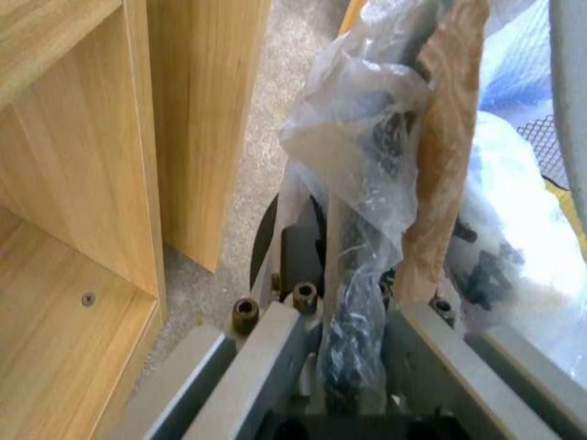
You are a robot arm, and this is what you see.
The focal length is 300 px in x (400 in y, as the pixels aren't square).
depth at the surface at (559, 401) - 2.5in.
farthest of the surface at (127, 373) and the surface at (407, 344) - The surface at (127, 373).
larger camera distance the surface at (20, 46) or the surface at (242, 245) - The surface at (242, 245).
